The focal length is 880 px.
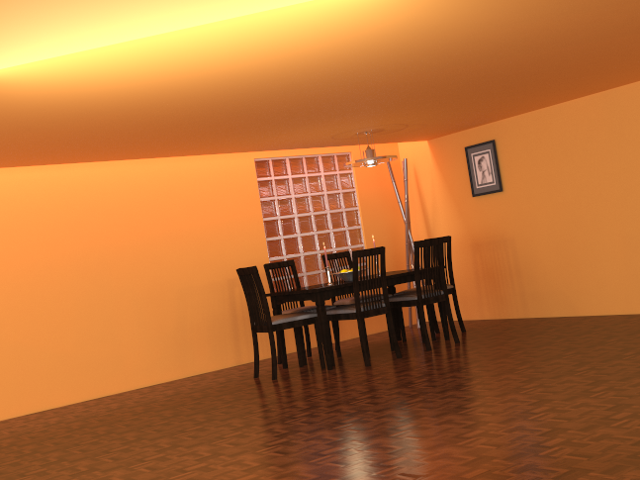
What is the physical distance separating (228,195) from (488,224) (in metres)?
2.30

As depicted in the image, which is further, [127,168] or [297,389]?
[127,168]

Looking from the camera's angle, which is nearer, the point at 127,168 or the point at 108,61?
the point at 108,61

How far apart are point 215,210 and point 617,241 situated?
128 inches

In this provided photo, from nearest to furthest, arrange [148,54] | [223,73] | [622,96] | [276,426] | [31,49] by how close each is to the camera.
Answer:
[31,49]
[148,54]
[223,73]
[276,426]
[622,96]

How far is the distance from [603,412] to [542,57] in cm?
213

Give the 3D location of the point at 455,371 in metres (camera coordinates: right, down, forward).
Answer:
(0.81, 0.79, 5.26)

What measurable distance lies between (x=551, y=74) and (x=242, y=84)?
7.12 ft

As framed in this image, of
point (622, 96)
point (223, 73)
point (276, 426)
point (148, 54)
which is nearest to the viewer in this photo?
point (148, 54)

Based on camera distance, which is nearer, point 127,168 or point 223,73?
point 223,73

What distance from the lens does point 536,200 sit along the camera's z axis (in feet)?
23.9

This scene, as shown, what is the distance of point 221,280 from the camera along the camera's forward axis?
24.0ft

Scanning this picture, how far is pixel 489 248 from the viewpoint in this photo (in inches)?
306

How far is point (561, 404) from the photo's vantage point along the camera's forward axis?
3.89 m

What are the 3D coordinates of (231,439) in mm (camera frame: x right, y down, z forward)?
(-422, 959, 4260)

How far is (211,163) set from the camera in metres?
7.38

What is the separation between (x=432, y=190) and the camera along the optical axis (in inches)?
326

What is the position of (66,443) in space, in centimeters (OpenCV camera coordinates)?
(-139, 111, 487)

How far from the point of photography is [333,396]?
5.05 metres

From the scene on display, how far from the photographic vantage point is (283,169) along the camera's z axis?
781 centimetres

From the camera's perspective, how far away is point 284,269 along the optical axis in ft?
25.3

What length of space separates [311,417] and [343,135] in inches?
117

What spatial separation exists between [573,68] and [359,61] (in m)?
1.80
